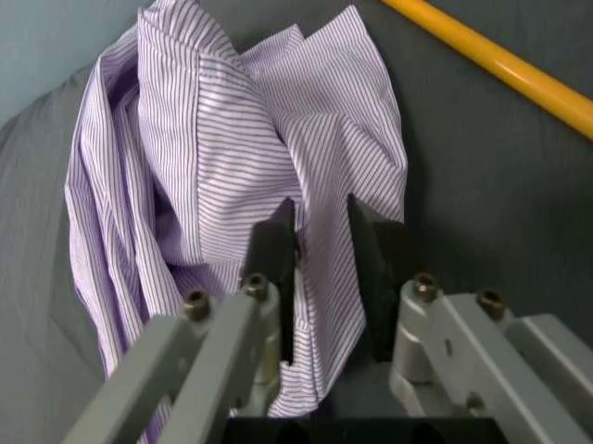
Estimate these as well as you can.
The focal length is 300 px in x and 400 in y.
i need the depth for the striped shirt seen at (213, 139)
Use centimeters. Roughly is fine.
approx. 14 centimeters

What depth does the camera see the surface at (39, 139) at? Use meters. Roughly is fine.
approx. 0.55 meters

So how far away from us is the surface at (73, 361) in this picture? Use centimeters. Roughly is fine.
approx. 32 centimeters

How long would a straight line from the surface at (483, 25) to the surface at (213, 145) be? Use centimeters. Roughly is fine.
approx. 16 centimeters

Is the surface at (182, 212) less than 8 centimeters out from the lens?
no

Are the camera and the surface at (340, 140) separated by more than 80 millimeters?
yes

